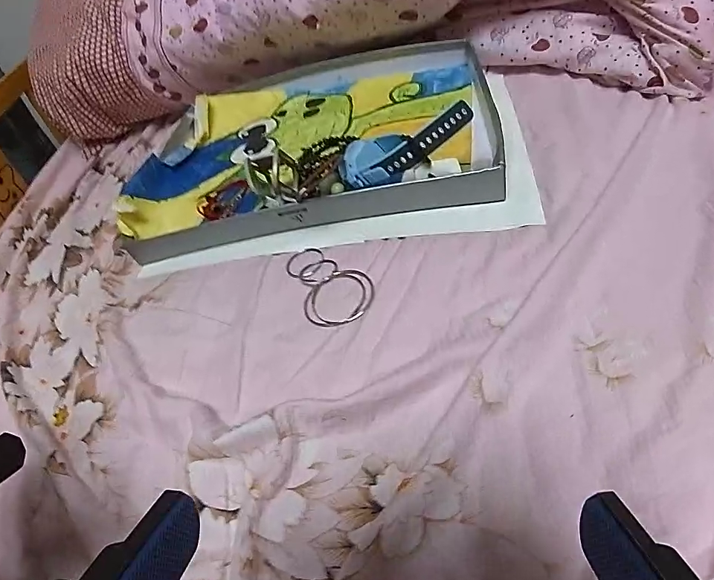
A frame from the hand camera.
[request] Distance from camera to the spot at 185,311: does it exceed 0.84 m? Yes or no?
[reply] no
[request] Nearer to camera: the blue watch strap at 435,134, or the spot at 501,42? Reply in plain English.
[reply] The blue watch strap at 435,134 sits closer.
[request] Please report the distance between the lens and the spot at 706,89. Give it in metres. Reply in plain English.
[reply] It's roughly 0.339 m from the lens.
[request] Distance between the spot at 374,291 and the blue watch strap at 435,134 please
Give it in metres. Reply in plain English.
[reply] Around 0.122 m, point to point.
